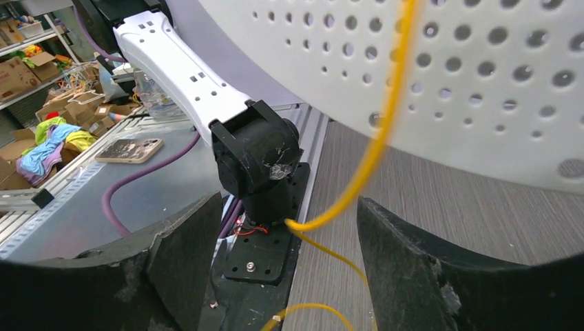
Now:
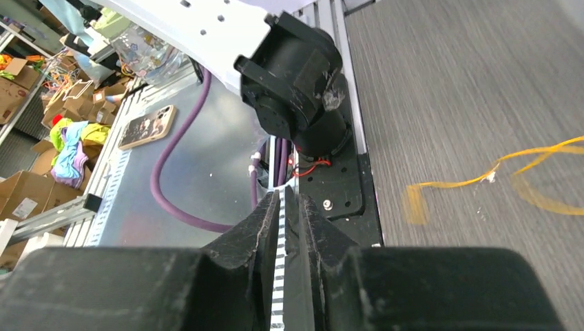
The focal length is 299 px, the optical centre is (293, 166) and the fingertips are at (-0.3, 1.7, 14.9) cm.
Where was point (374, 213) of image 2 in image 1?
[287, 287]
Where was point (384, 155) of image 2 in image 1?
[315, 240]
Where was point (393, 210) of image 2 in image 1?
[303, 290]
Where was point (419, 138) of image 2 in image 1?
[347, 235]
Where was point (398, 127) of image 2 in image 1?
[334, 221]
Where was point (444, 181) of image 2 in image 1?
[353, 277]
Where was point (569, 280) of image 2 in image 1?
out of view
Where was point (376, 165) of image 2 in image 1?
[305, 246]
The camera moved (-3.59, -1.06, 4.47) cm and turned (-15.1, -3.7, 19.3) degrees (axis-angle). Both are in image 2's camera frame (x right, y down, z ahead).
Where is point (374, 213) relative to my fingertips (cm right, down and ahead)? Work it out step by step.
In image 1: (287, 287)
Lens distortion: small
Corrected for the turn = (287, 287) rotated by (15.1, 3.7, -19.3) degrees = (331, 196)
Shift in x = 331 − 374 = -43 px
Pixels from centre = 331 − 293 = 38 px
Depth = (focal length × move right − pixels from centre × move ahead) ÷ shift = (299 × (-3.59) − 38 × 4.47) ÷ (-43) = (-1073.41 − 169.86) ÷ (-43) = -1243.27 ÷ (-43) = 28.9 cm
Right of the camera = (x − centre x) × depth ÷ focal length = (374 − 293) × 28.9 ÷ 299 = 7.8 cm
Down from the camera = (y − centre y) × depth ÷ focal length = (213 − 166) × 28.9 ÷ 299 = 4.5 cm
From the fingertips = (right, down, depth) − fingertips = (7.8, 4.5, 28.9) − (-0.3, 1.7, 14.9) = (8.1, 2.8, 14.0) cm
Is that point where the fingertips would close? no
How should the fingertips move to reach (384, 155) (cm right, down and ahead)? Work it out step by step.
In image 1: (315, 240)
Lens distortion: small
Corrected for the turn = (315, 240) rotated by (15.1, 3.7, -19.3) degrees = (343, 147)
Shift in x = 343 − 384 = -41 px
Pixels from centre = 343 − 293 = 50 px
Depth = (focal length × move right − pixels from centre × move ahead) ÷ shift = (299 × (-3.59) − 50 × 4.47) ÷ (-41) = (-1073.41 − 223.5) ÷ (-41) = -1296.91 ÷ (-41) = 31.6 cm
Right of the camera = (x − centre x) × depth ÷ focal length = (384 − 293) × 31.6 ÷ 299 = 9.6 cm
Down from the camera = (y − centre y) × depth ÷ focal length = (155 − 166) × 31.6 ÷ 299 = -1.2 cm
From the fingertips = (right, down, depth) − fingertips = (9.6, -1.2, 31.6) − (-0.3, 1.7, 14.9) = (9.9, -2.9, 16.7) cm
Is that point where the fingertips would close? no
